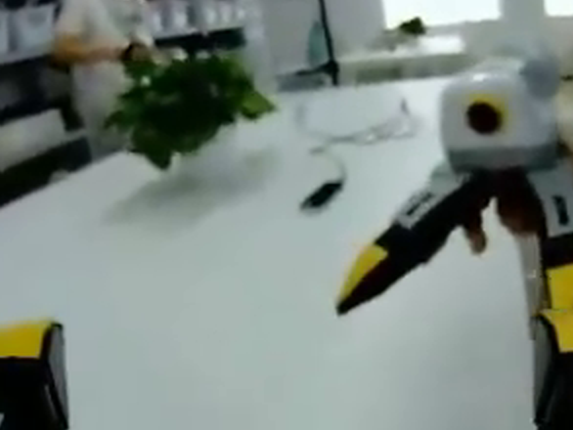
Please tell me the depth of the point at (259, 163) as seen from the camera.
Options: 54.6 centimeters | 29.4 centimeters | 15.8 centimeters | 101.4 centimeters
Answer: 101.4 centimeters
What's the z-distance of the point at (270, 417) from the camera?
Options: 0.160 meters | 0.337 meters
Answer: 0.337 meters
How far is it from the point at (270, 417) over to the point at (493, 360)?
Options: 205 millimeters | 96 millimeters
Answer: 205 millimeters
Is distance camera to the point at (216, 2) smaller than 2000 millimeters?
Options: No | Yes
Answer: No
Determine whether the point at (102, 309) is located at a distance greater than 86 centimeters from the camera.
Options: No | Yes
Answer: No
